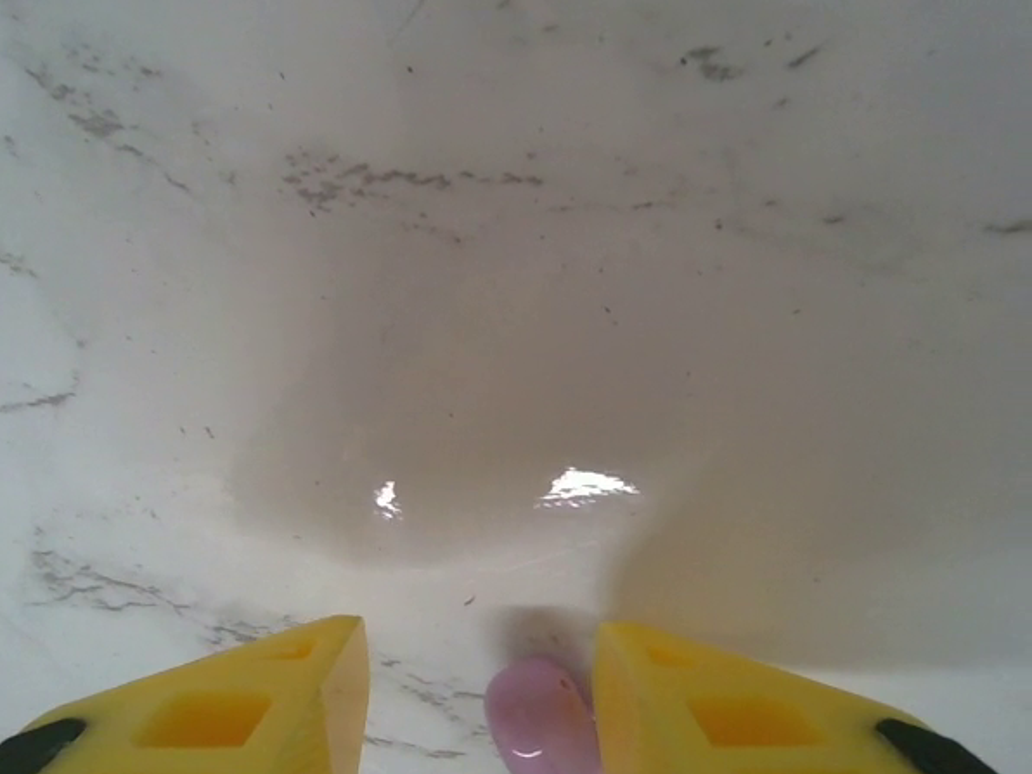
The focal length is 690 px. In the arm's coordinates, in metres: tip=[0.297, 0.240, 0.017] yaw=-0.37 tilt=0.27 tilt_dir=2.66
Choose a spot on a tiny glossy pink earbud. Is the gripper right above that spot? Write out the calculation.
Tiny glossy pink earbud: pixel (541, 731)
Going straight down, the gripper lands at: (497, 605)
Offset right in the picture ≈ 0.008 m
Offset up in the picture ≈ -0.013 m
Picture right, in the arm's axes = (cos(yaw), sin(yaw)) = (cos(-0.37), sin(-0.37)) = (0.932, -0.362)
Picture up, in the arm's axes = (-sin(yaw), cos(yaw)) = (0.362, 0.932)
Move = offset right * picture right + offset up * picture up = 0.008 * (0.932, -0.362) + (-0.013) * (0.362, 0.932) = (0.003, -0.015) m
New position = tip + move = (0.297, 0.240) + (0.003, -0.015) = (0.300, 0.225) m
Distance to move = sqrt(0.003^2 + (-0.015)^2) = 0.015 m
Lined up (within 0.02 m)? 0.015 < 0.02, so yes
